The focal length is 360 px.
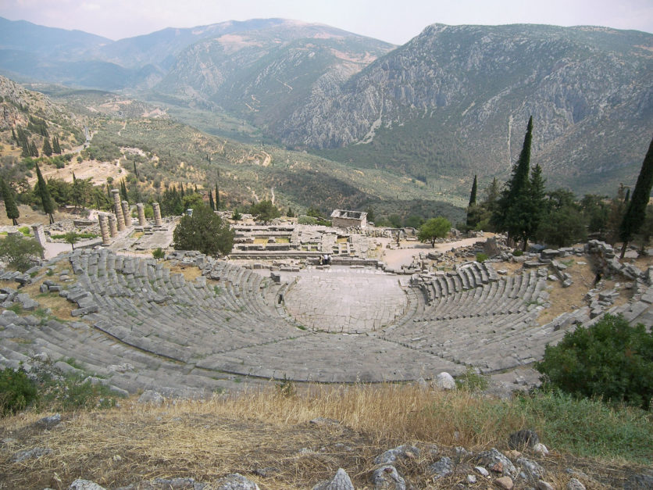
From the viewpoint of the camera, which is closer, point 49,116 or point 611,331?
point 611,331

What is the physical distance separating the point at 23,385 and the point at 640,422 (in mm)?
10897

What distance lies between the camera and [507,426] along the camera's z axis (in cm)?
564

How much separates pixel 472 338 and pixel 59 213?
57602 mm

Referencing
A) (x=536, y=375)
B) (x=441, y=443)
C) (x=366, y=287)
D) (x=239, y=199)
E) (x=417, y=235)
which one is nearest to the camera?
(x=441, y=443)

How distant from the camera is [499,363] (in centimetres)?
1087

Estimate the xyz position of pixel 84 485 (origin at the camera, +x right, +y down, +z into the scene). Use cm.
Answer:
(-265, 264, 393)

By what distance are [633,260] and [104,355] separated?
21863mm

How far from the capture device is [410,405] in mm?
6746

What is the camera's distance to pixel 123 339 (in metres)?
11.1

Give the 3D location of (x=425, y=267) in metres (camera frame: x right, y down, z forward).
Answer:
(7.29, 1.67, 26.48)

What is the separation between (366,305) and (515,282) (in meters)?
7.75

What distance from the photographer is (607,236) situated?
26.7 metres

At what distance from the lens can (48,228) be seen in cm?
4197

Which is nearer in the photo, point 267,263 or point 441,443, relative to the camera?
point 441,443

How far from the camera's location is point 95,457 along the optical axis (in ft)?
15.2

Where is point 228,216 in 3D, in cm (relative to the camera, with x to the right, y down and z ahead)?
(-1224, -351, 4481)

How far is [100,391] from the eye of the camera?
758 cm

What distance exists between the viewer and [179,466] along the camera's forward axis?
14.5 ft

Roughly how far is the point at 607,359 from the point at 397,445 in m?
5.16

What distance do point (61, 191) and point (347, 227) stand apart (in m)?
42.4

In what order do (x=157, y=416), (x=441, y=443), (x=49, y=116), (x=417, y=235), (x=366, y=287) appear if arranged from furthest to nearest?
(x=49, y=116), (x=417, y=235), (x=366, y=287), (x=157, y=416), (x=441, y=443)

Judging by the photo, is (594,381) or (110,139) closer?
(594,381)
